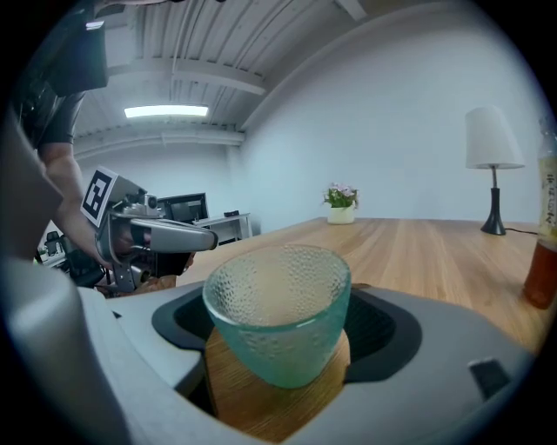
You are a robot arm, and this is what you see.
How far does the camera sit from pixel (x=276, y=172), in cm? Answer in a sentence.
Along the camera's viewing axis, pixel (x=276, y=172) is 182.4 centimetres out.
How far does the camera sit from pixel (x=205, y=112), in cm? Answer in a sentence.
Along the camera's viewing axis, pixel (x=205, y=112) is 133.4 centimetres out.
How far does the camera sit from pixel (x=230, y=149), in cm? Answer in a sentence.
Along the camera's viewing axis, pixel (x=230, y=149) is 255.2 centimetres out.
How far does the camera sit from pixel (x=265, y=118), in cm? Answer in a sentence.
Along the camera's viewing axis, pixel (x=265, y=118) is 170.0 centimetres out.
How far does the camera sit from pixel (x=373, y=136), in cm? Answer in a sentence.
Along the camera's viewing axis, pixel (x=373, y=136) is 78.3 centimetres out.
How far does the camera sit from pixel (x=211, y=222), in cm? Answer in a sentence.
Along the camera's viewing axis, pixel (x=211, y=222) is 188.0 centimetres out.
